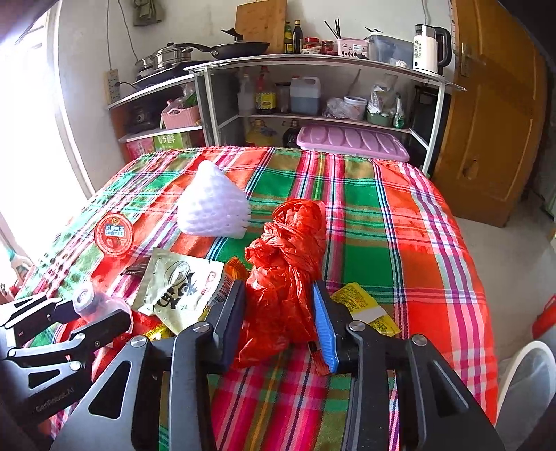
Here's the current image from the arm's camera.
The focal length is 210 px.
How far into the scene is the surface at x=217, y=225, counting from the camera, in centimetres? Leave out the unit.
17.6
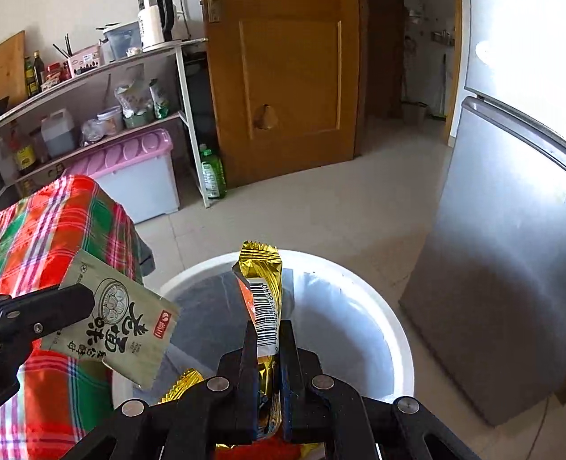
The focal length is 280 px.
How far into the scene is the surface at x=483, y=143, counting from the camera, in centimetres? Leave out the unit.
37.2
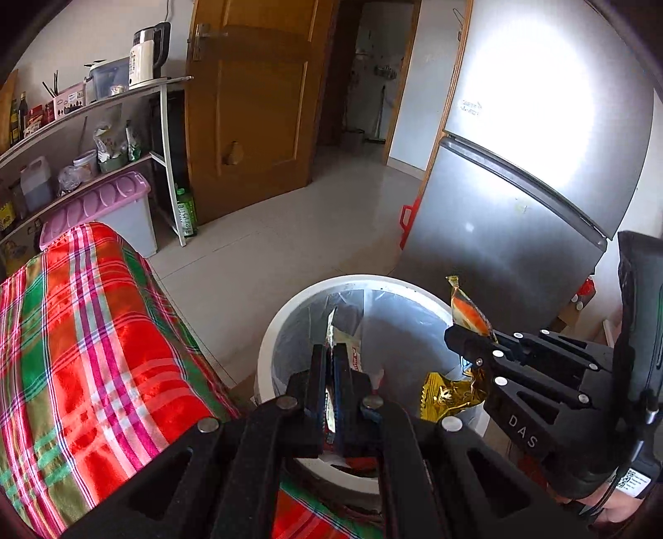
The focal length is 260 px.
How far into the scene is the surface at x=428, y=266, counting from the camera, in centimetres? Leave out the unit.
66.7
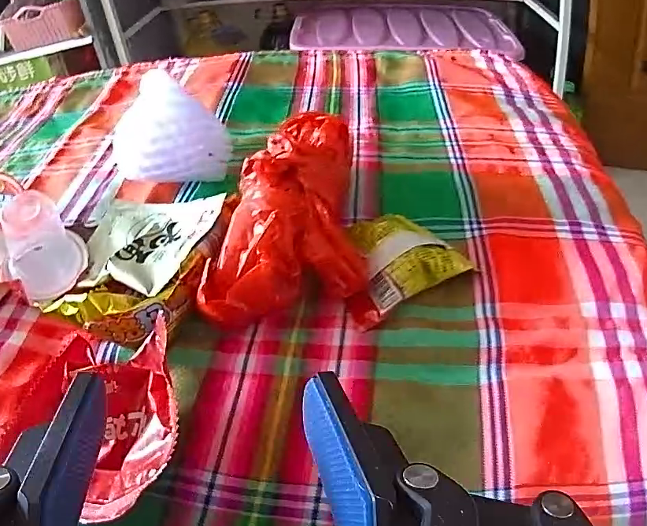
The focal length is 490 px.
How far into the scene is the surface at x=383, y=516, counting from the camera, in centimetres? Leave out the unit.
7.4
